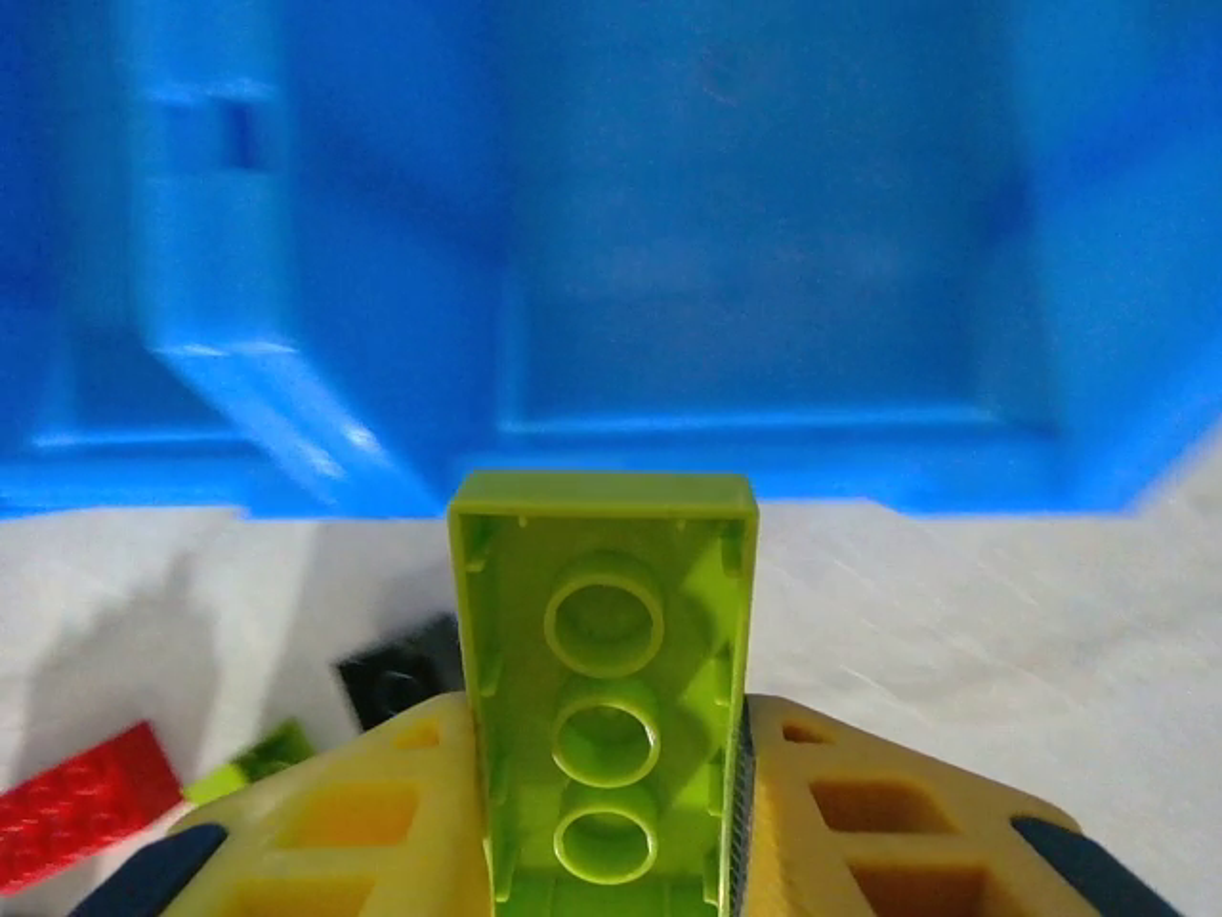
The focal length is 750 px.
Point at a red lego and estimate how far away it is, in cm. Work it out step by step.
Position in the image: (117, 788)
Opposite edges: (54, 768), (96, 850)
Span in pixels = sqrt((96 - 54)^2 + (850 - 768)^2) = 92 px
Actual span ≈ 2.9 cm
Depth = focal length * actual span / span in pixels = 750 * 2.9 / 92 = 23.6 cm
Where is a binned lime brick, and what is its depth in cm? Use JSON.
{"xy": [604, 583], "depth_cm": 7.8}
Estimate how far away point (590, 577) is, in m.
0.078
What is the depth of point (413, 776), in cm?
7.2
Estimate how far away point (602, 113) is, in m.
0.208
